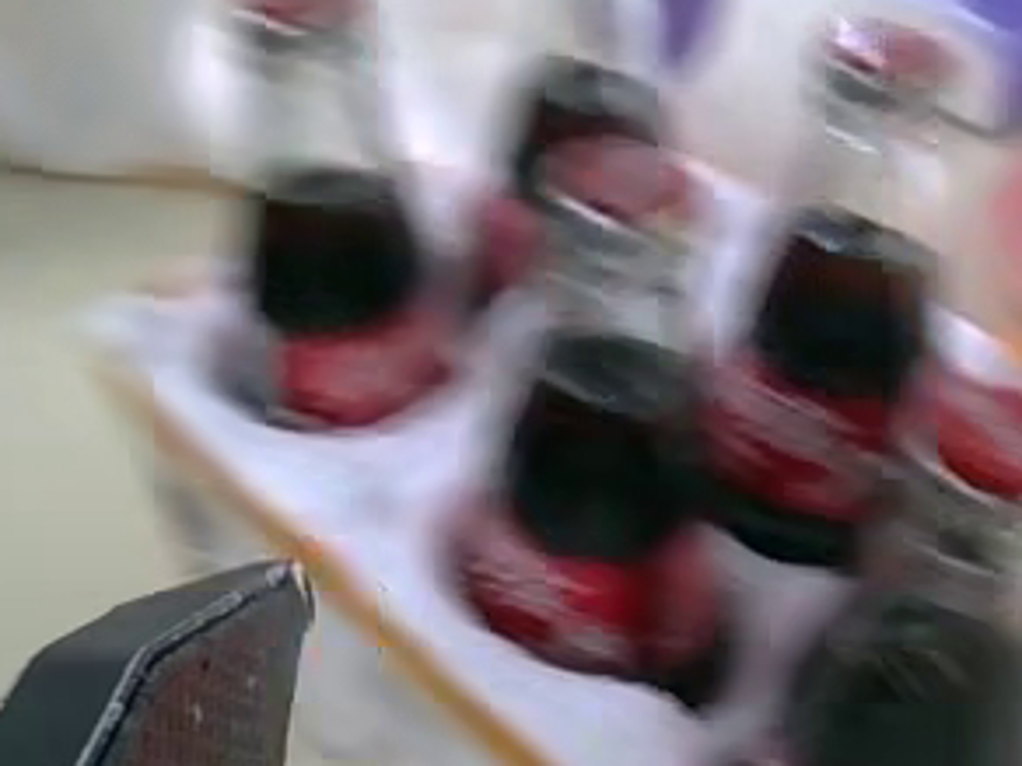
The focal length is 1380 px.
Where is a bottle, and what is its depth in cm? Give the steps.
Position in the image: (806, 396)
Edges: (770, 269), (926, 321)
Span in the image = sqrt((926 - 770)**2 + (321 - 269)**2) = 164 px
Actual span ~ 3.6 cm
Depth = focal length * actual span / span in the image = 1380 * 3.6 / 164 = 30.3 cm
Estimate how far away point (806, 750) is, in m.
0.241
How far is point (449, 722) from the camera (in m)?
0.289
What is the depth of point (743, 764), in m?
0.256
